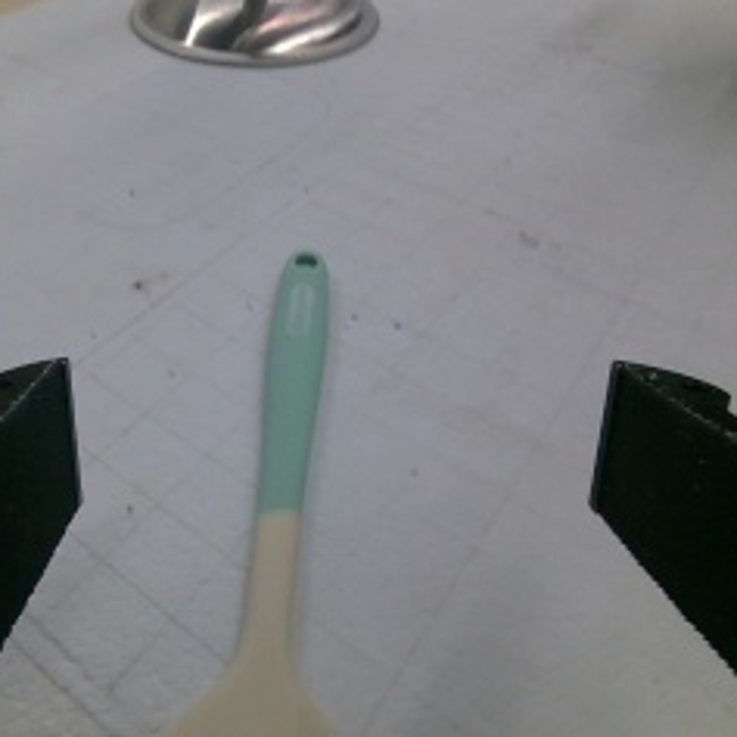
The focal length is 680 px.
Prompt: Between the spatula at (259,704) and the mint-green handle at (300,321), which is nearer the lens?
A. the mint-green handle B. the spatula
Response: B. the spatula

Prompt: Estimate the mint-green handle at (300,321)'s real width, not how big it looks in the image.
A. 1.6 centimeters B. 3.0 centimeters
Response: A. 1.6 centimeters

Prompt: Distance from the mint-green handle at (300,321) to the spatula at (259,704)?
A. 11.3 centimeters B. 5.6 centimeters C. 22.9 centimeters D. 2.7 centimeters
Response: A. 11.3 centimeters

